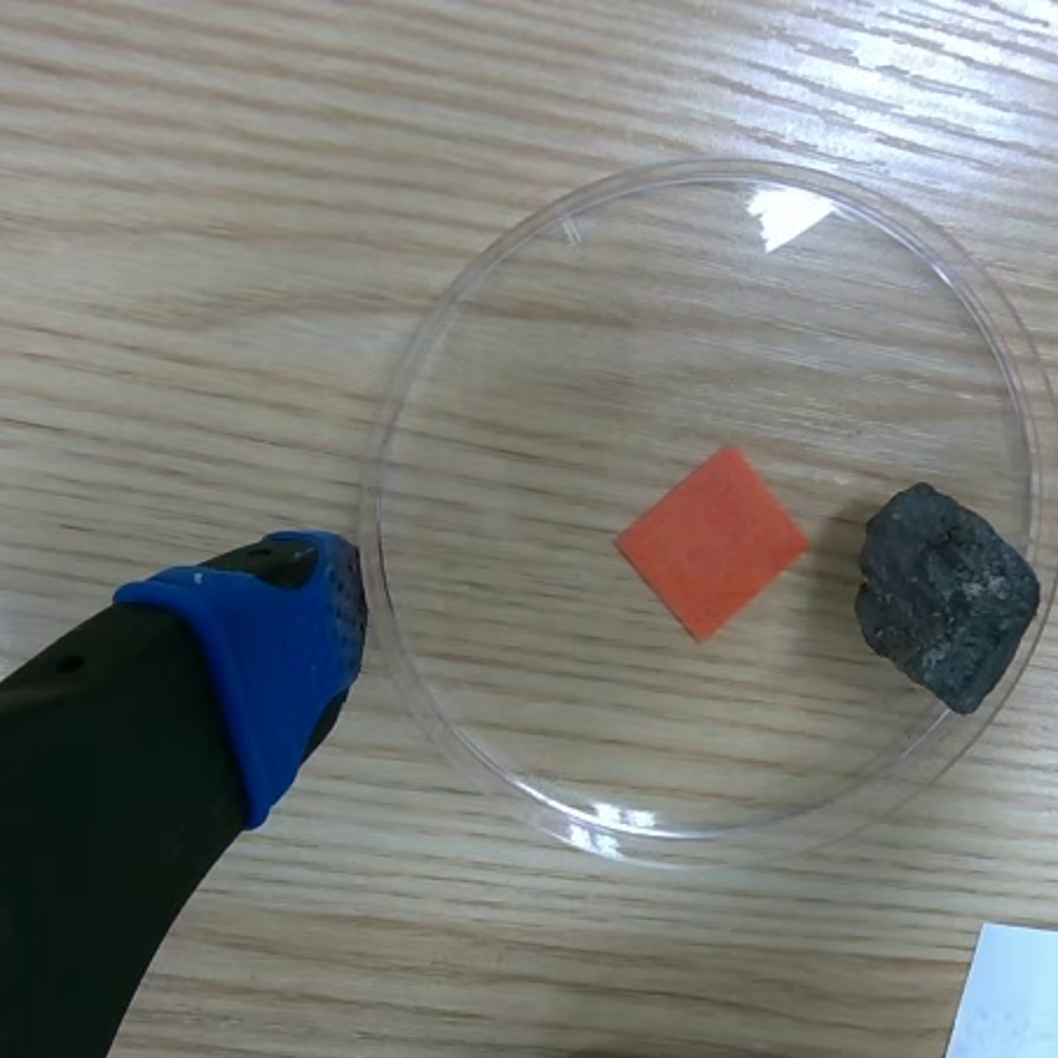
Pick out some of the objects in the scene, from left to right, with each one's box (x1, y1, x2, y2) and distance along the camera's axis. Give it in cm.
orange paper square: [618, 449, 808, 641]; 13.0 cm
black rock: [854, 485, 1039, 714]; 12.4 cm

